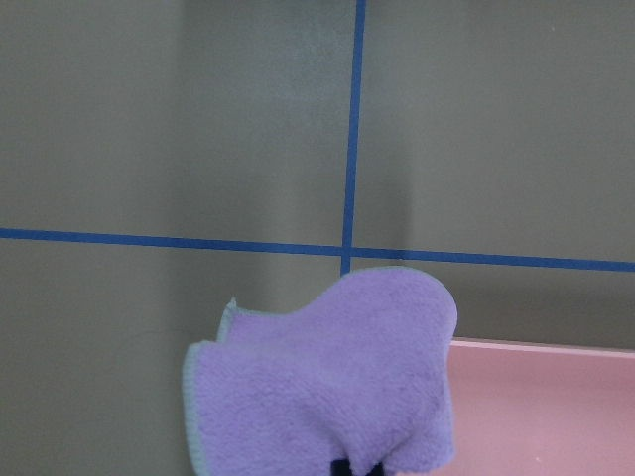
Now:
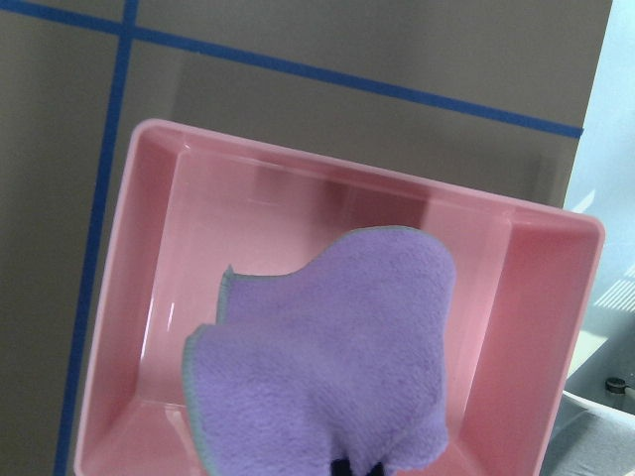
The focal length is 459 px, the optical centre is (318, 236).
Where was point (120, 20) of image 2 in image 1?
[341, 244]
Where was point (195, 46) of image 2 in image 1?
[398, 253]
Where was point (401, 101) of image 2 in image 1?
[565, 270]
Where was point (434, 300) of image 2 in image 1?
moved
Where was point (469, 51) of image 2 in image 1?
[613, 221]
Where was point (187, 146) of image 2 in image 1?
hidden
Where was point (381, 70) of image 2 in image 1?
[544, 248]
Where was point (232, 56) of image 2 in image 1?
[426, 256]
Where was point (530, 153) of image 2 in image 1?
out of view
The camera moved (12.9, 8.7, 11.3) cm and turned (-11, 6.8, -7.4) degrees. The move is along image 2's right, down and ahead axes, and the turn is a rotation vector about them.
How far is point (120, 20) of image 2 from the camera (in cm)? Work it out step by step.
Same point in image 1: (341, 244)
Lens distortion: small
Corrected for the turn = (341, 244) rotated by (11, -6.8, 7.4) degrees = (291, 155)
Disparity in x = 291 - 120 = 171 px
Pixels from centre = 291 - 318 = -27 px
Depth = (focal length * move right - pixels from centre * move ahead) / disparity = (459 * 12.9 - (-27) * 11.3) / 171 = (5921.1 - (-305.1)) / 171 = 6226.2 / 171 = 36.4 cm
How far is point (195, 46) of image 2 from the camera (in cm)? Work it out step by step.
Same point in image 1: (398, 253)
Lens distortion: small
Corrected for the turn = (398, 253) rotated by (11, -6.8, 7.4) degrees = (346, 171)
Disparity in x = 346 - 195 = 151 px
Pixels from centre = 346 - 318 = 28 px
Depth = (focal length * move right - pixels from centre * move ahead) / disparity = (459 * 12.9 - 28 * 11.3) / 151 = (5921.1 - 316.4) / 151 = 5604.7 / 151 = 37.1 cm
